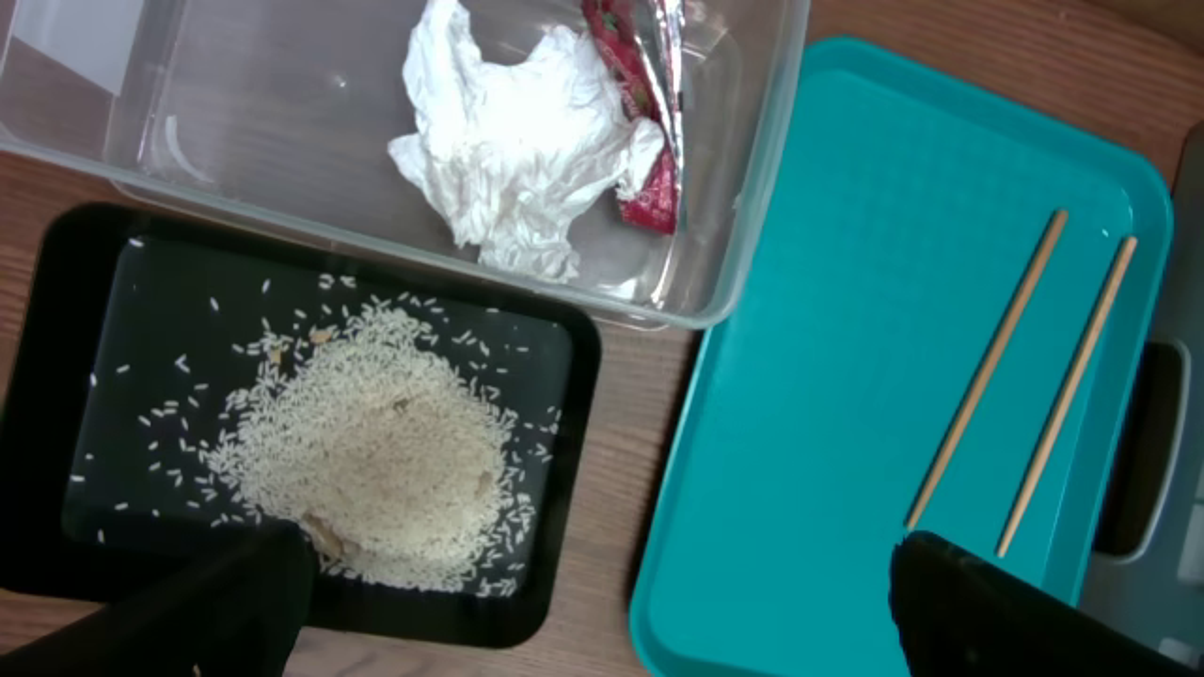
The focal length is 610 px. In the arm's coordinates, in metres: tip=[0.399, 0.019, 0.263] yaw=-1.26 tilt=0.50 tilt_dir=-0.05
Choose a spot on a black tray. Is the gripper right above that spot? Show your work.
Black tray: pixel (119, 313)
Going straight down, the gripper lands at: (515, 400)
Error right in the image ≈ -0.209 m
Error up in the image ≈ 0.047 m
Image right, in the arm's axes = (cos(yaw), sin(yaw)) = (cos(-1.26), sin(-1.26)) = (0.306, -0.952)
Image up, in the arm's axes = (-sin(yaw), cos(yaw)) = (0.952, 0.306)
Move = error right × image right + error up × image up = -0.209 × (0.306, -0.952) + 0.047 × (0.952, 0.306) = (-0.019, 0.213) m
Goal = tip + move = (0.399, 0.019) + (-0.019, 0.213) = (0.380, 0.232) m
Distance to move = √((-0.019)² + 0.213²) = 0.214 m
Lined up (within 0.02 m)? 0.214 ≥ 0.02, so no
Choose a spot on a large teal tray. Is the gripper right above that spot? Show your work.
Large teal tray: pixel (930, 175)
Going straight down, the gripper lands at: (515, 400)
Error right in the image ≈ 0.271 m
Error up in the image ≈ 0.146 m
Image right, in the arm's axes = (cos(yaw), sin(yaw)) = (cos(-1.26), sin(-1.26)) = (0.306, -0.952)
Image up, in the arm's axes = (-sin(yaw), cos(yaw)) = (0.952, 0.306)
Move = error right × image right + error up × image up = 0.271 × (0.306, -0.952) + 0.146 × (0.952, 0.306) = (0.222, -0.213) m
Goal = tip + move = (0.399, 0.019) + (0.222, -0.213) = (0.621, -0.194) m
Distance to move = √(0.222² + (-0.213)²) = 0.308 m
Lined up (within 0.02 m)? 0.308 ≥ 0.02, so no
